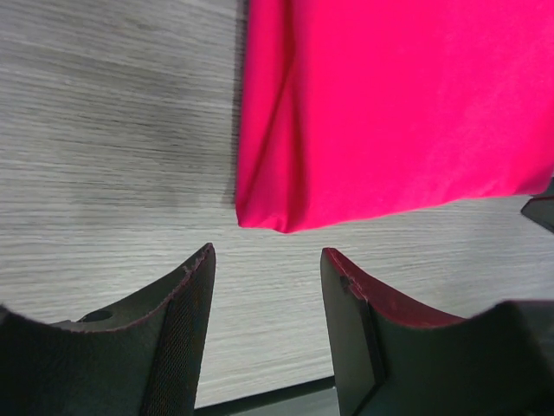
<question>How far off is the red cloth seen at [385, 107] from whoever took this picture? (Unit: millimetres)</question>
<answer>163</answer>
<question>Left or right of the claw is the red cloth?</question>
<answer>right</answer>
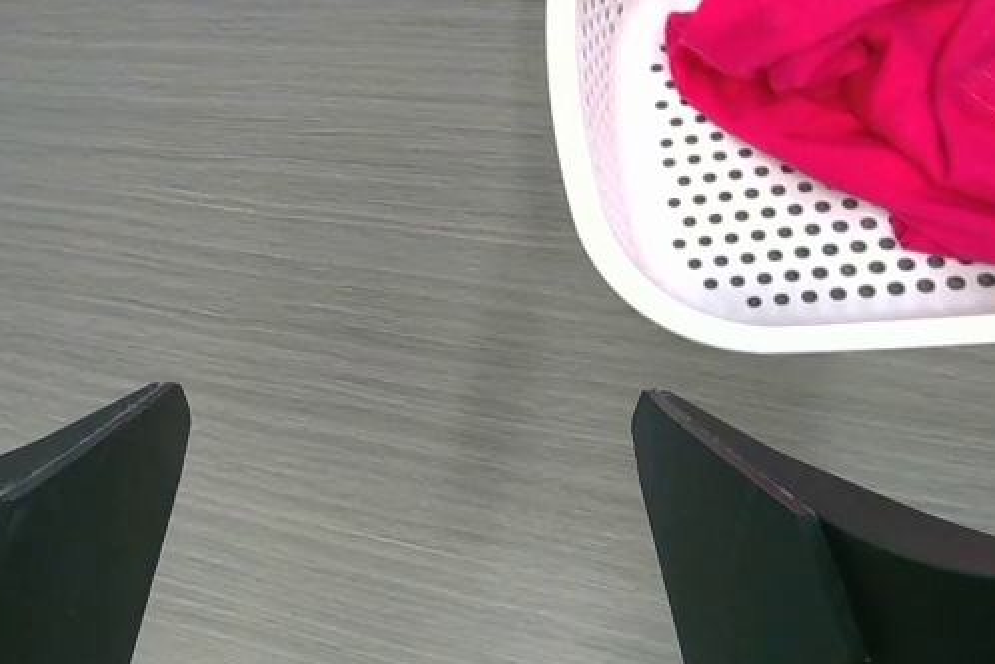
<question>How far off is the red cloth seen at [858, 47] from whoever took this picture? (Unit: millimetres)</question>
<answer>341</answer>
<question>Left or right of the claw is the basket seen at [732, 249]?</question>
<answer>right</answer>
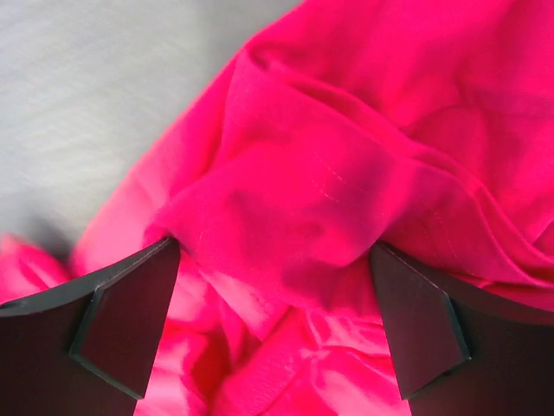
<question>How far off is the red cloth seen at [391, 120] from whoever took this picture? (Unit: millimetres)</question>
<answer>131</answer>
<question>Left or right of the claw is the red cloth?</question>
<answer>right</answer>
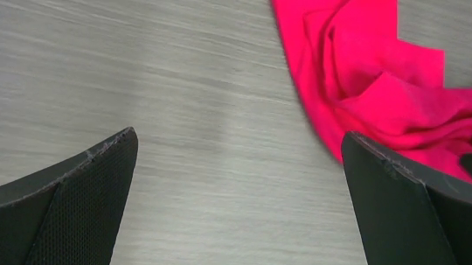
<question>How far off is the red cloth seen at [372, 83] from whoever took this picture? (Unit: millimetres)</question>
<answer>327</answer>
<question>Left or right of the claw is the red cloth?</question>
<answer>right</answer>
